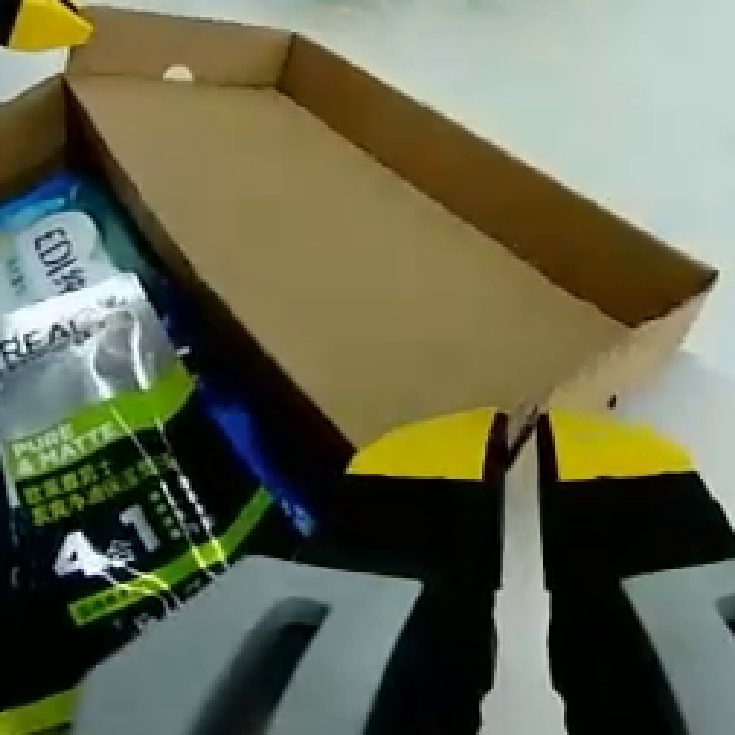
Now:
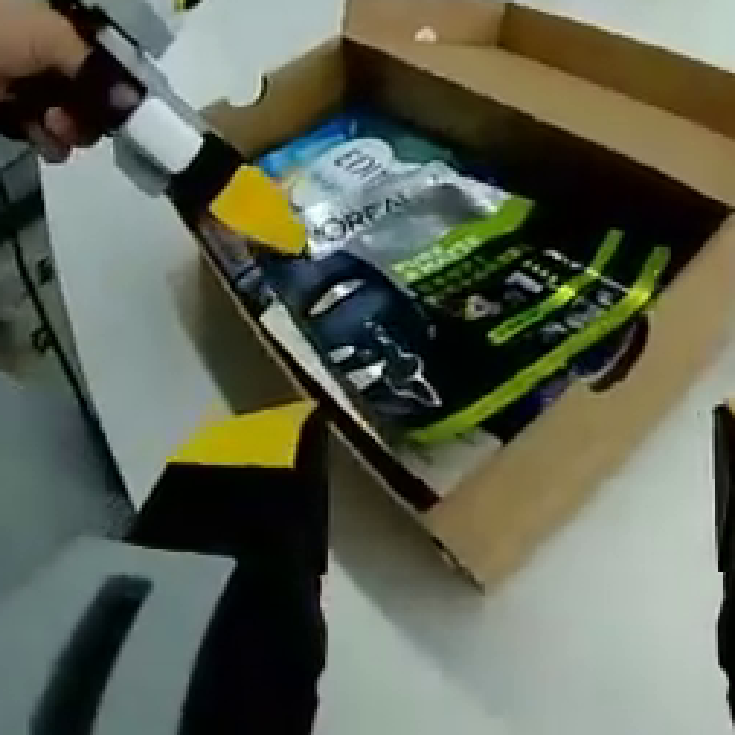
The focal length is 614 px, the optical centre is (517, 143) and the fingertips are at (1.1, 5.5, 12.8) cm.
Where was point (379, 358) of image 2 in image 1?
out of view
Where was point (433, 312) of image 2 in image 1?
[27, 543]
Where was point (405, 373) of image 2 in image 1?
out of view
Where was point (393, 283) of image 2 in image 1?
[3, 475]
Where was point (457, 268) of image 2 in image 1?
[76, 473]
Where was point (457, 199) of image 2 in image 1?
[125, 343]
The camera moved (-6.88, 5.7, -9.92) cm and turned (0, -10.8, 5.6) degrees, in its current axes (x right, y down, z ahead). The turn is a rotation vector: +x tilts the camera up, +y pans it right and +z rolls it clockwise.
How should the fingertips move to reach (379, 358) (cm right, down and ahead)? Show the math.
Same point in image 1: out of view, so can't triangulate
Depth ≈ 20.3 cm
Right of the camera ≈ -4.9 cm
Down from the camera ≈ 7.6 cm
From the fingertips = (right, down, depth) - fingertips = (-4.9, 7.6, 20.3) - (1.1, 5.5, 12.8) = (-6.0, 2.1, 7.5) cm
Between the fingers? no
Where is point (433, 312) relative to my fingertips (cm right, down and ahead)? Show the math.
Same point in image 1: (27, 543)
Lens distortion: too large to triangulate
Depth ≈ 21.9 cm
Right of the camera ≈ -3.1 cm
Down from the camera ≈ 6.3 cm
From the fingertips = (right, down, depth) - fingertips = (-3.1, 6.3, 21.9) - (1.1, 5.5, 12.8) = (-4.2, 0.8, 9.1) cm
Between the fingers? no
